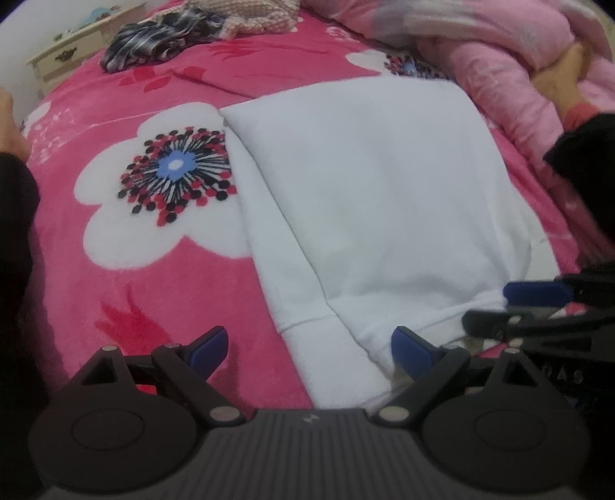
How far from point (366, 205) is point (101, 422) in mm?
198

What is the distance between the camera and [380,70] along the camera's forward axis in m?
0.381

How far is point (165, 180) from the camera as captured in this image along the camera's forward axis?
24.0cm

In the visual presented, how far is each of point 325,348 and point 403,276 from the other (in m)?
0.069

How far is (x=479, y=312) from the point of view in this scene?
15.6 cm

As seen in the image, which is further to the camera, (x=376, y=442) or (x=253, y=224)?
(x=253, y=224)

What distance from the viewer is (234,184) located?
23.8 cm

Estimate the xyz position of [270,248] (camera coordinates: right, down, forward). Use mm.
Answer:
(-27, -10, 193)

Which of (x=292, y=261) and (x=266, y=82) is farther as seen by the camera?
(x=266, y=82)

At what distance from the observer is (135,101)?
0.320m

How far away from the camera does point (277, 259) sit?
0.189m

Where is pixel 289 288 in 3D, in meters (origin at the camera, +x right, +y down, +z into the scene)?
(-0.013, 0.016, 0.180)

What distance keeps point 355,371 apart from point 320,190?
0.130 m

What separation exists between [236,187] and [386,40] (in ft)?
1.530

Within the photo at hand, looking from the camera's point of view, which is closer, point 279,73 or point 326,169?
point 326,169

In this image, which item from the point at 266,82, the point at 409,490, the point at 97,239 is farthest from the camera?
the point at 266,82

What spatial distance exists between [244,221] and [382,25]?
479mm

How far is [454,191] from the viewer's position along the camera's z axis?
209mm

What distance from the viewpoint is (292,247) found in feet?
0.634

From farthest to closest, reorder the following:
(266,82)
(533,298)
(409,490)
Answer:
(266,82) → (533,298) → (409,490)

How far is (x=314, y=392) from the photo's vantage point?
155 millimetres

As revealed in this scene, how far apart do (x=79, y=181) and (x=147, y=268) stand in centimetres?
17.5

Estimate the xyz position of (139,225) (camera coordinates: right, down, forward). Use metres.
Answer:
(-0.148, -0.033, 0.216)
